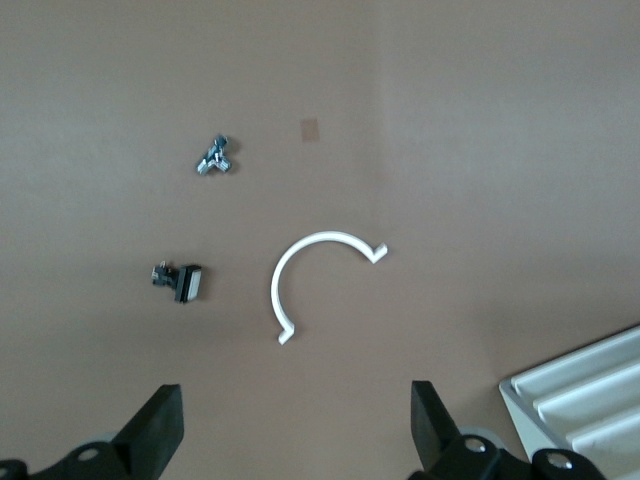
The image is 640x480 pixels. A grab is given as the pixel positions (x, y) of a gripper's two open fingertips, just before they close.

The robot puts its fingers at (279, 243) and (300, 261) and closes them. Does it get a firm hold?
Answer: Yes

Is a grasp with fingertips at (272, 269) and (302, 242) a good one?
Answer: No

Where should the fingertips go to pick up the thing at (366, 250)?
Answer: [[285, 241], [300, 257]]

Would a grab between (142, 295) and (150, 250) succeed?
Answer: No

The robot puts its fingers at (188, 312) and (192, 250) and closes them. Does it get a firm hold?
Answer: Yes

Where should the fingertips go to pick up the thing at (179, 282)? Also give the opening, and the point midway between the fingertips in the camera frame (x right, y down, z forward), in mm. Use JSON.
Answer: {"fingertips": [[173, 302], [180, 256]], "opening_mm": 67, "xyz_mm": [-205, 50, 542]}

